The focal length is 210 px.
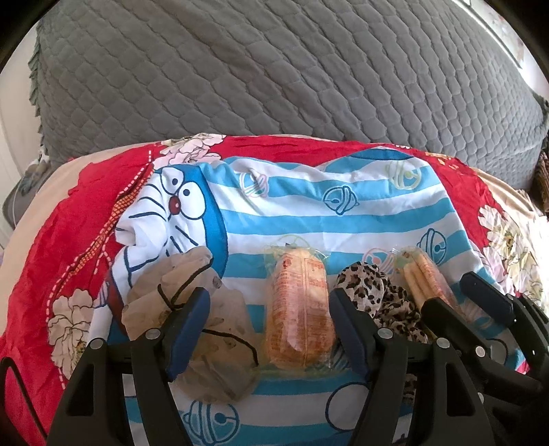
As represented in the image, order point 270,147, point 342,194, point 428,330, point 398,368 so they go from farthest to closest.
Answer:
point 270,147
point 342,194
point 428,330
point 398,368

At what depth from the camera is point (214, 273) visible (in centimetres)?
13.3

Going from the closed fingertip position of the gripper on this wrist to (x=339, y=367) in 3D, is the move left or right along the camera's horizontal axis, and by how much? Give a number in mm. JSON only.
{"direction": "right", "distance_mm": 44}

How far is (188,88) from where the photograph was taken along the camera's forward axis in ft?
0.995

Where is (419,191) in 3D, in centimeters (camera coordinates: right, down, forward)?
(14.8, -4.3, 17.2)

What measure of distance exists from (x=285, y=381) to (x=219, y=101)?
1.375 ft

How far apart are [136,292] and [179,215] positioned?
0.082 m

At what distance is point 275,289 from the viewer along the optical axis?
131mm

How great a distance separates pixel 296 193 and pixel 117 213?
7.62 inches

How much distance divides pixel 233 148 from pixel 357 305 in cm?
26.5

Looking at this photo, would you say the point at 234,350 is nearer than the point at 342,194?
Yes

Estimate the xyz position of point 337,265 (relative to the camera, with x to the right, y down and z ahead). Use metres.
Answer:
(0.055, 0.025, 0.170)

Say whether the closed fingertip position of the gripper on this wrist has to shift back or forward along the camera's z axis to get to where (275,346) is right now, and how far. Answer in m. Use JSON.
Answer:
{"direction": "back", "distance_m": 0.020}

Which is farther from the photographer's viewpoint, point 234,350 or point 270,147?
point 270,147

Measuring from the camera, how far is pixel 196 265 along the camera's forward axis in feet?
0.424

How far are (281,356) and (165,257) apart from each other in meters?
0.110

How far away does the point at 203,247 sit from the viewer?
5.69 inches

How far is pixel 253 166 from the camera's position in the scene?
19.3cm

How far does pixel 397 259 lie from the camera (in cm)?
15.7

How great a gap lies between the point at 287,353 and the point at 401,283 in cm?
10.8

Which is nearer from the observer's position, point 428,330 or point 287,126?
point 428,330

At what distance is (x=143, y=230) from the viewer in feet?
0.451

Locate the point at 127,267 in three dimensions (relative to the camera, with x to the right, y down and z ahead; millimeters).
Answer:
(-95, 21, 116)

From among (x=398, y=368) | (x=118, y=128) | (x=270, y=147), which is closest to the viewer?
(x=398, y=368)

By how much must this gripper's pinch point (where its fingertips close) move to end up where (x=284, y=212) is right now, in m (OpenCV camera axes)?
(0.013, -0.056, 0.073)

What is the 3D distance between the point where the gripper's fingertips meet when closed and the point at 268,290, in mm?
7

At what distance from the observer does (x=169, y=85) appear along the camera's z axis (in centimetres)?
29.2
